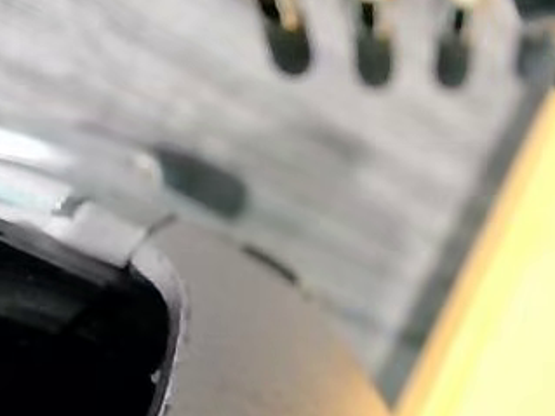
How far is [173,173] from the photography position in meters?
0.591

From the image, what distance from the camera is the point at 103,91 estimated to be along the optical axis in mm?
577

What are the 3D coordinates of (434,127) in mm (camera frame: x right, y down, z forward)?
(195, -101, 633)

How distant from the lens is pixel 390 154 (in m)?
0.626

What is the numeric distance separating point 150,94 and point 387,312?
0.364 meters

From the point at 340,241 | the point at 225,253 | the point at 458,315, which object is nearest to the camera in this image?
the point at 225,253

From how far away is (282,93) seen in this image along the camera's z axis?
602 millimetres

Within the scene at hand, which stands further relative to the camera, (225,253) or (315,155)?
(315,155)

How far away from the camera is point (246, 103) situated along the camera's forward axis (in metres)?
0.598

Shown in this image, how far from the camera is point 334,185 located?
24.35 inches

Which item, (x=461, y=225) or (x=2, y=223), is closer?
(x=2, y=223)

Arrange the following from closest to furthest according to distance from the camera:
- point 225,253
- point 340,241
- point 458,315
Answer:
1. point 225,253
2. point 458,315
3. point 340,241

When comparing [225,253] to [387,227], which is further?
[387,227]

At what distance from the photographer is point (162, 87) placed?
584mm

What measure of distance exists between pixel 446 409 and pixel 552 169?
244 millimetres

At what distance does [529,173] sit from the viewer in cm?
47.2

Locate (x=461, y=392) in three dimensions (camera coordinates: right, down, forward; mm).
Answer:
(163, 165, 452)

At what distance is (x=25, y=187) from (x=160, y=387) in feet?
0.264

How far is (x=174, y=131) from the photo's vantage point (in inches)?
23.18

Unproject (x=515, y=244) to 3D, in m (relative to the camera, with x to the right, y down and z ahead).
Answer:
(0.221, 0.035, 0.461)

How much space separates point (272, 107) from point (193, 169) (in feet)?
0.358

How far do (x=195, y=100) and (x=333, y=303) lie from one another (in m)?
0.277

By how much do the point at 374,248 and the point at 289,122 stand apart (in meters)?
0.181
